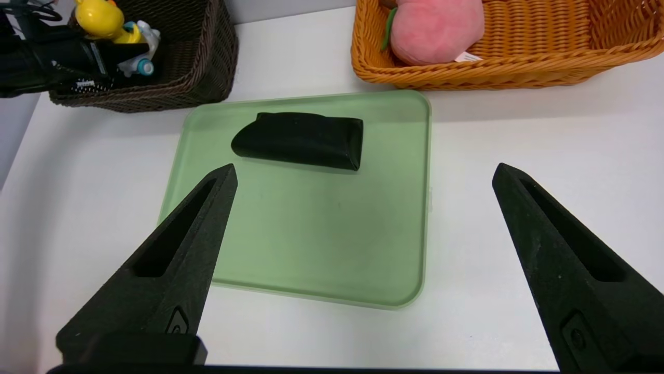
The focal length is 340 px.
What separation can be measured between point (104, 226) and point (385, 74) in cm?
49.6

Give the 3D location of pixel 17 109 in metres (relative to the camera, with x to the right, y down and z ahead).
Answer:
(-0.646, -0.162, 0.681)

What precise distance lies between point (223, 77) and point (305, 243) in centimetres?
28.6

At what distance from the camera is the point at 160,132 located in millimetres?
566

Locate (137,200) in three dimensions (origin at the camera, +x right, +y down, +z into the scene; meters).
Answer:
(-0.314, 0.019, 0.535)

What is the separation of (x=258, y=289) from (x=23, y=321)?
42.0 cm

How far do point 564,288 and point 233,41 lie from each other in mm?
578

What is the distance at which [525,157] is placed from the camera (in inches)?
14.88

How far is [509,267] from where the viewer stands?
0.348m

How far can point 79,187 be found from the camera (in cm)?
58.6

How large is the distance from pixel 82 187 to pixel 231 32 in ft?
1.222

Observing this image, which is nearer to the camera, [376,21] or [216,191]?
[216,191]

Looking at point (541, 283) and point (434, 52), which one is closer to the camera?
point (541, 283)

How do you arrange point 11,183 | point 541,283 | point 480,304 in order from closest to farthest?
1. point 541,283
2. point 480,304
3. point 11,183

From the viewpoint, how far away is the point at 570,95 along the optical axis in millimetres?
385

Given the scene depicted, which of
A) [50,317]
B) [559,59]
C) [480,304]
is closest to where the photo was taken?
[559,59]

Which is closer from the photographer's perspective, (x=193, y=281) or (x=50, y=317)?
(x=193, y=281)

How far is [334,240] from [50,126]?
0.650m

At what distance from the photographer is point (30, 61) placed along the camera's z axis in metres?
0.420

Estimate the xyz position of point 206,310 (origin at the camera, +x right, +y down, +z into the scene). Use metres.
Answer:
(-0.168, 0.159, 0.439)

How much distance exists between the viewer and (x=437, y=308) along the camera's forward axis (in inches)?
14.06

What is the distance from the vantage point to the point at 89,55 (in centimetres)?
46.0

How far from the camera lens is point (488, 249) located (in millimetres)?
360
